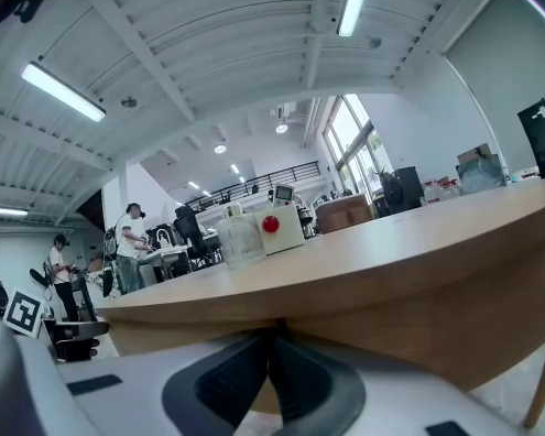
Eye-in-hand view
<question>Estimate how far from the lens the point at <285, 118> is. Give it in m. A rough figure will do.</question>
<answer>Roughly 6.30 m</answer>
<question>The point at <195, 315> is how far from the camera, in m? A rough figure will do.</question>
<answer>Roughly 0.09 m</answer>
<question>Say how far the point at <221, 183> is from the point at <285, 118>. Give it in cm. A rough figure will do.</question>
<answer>Roughly 360 cm</answer>
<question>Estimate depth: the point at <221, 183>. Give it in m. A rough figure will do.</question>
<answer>Roughly 6.04 m</answer>
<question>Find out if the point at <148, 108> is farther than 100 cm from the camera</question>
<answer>Yep</answer>
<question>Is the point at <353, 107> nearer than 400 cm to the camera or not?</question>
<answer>Nope</answer>
